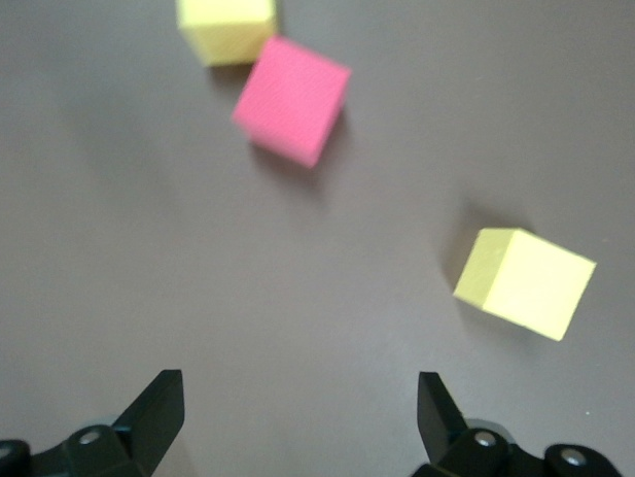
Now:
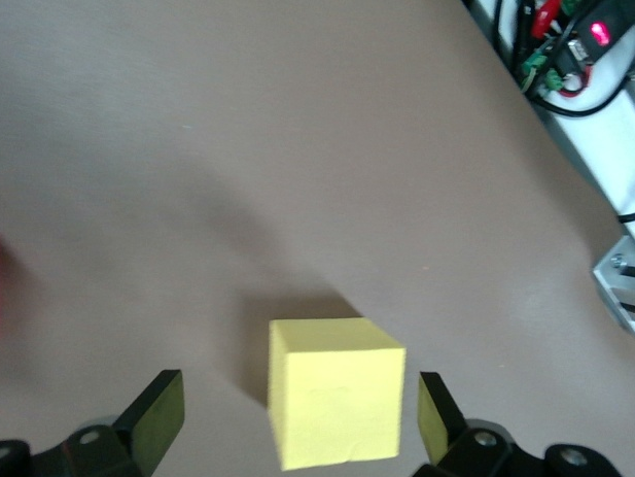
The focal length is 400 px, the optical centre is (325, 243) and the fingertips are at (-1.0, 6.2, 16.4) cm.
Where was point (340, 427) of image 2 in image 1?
[529, 298]
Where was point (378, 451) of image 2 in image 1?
[549, 330]
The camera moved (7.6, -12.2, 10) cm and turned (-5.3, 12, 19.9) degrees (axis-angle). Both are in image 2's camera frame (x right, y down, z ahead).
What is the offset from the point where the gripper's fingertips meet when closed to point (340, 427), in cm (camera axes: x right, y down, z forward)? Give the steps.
Same point in image 1: (529, 298)
Lens distortion: small
Without the rotation = (529, 298) rotated by (5.3, -12, -19.9) degrees = (433, 205)
Shift in y = 205 - 427 = -222 px
Pixels from centre = 205 - 243 = -38 px
Depth = (focal length * move down - pixels from centre * move ahead) / shift = (400 * (-12.2) - (-38) * 10) / (-222) = (-4880 - (-380)) / (-222) = -4500 / (-222) = 20.3 cm
Right of the camera = (x - centre x) * depth / focal length = (340 - 325) * 20.3 / 400 = 0.8 cm
Down from the camera = (y - centre y) * depth / focal length = (427 - 243) * 20.3 / 400 = 9.3 cm
From the fingertips = (right, down, depth) - fingertips = (0.8, 9.3, 20.3) - (-1.0, 6.2, 16.4) = (1.8, 3.1, 3.9) cm
Between the fingers? no
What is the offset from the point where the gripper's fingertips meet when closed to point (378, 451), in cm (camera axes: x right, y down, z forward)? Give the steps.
Same point in image 1: (549, 330)
Lens distortion: small
Without the rotation = (549, 330) rotated by (5.3, -12, -19.9) degrees = (458, 227)
Shift in y = 227 - 451 = -224 px
Pixels from centre = 227 - 243 = -16 px
Depth = (focal length * move down - pixels from centre * move ahead) / shift = (400 * (-12.2) - (-16) * 10) / (-224) = (-4880 - (-160)) / (-224) = -4720 / (-224) = 21.1 cm
Right of the camera = (x - centre x) * depth / focal length = (378 - 325) * 21.1 / 400 = 2.8 cm
Down from the camera = (y - centre y) * depth / focal length = (451 - 243) * 21.1 / 400 = 11.0 cm
From the fingertips = (right, down, depth) - fingertips = (2.8, 11.0, 21.1) - (-1.0, 6.2, 16.4) = (3.8, 4.8, 4.7) cm
Between the fingers? no
